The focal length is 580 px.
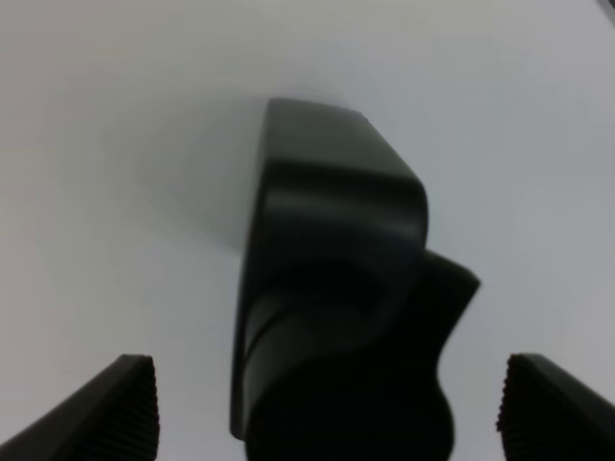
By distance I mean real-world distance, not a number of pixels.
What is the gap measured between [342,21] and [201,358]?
13.9 centimetres

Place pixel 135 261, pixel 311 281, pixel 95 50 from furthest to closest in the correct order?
pixel 135 261 > pixel 95 50 > pixel 311 281

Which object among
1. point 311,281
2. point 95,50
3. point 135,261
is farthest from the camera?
point 135,261

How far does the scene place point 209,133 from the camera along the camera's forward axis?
0.205m

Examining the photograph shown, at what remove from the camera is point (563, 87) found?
0.204 metres

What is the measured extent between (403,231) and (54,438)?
0.219 ft

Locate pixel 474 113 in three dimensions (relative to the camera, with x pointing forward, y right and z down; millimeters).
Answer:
(206, 58, -40)

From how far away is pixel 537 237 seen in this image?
224 millimetres

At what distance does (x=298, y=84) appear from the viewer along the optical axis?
0.200m

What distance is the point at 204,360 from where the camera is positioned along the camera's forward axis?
0.778 feet

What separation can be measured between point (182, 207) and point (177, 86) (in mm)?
43

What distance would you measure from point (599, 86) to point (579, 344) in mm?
104

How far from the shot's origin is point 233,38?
194 millimetres

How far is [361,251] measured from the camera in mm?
110

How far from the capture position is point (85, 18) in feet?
0.622

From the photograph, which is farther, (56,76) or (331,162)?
(56,76)

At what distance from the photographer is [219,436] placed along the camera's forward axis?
0.251 meters

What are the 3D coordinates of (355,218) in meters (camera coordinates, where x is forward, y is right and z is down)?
(0.109, 0.009, -0.002)

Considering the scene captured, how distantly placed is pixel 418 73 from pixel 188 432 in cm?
17.2

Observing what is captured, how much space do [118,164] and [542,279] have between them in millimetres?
165

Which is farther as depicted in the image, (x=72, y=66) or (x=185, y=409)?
(x=185, y=409)

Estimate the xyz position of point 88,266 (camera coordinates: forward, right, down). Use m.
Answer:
(0.220, -0.082, 0.014)

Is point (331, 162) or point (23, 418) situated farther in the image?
point (23, 418)
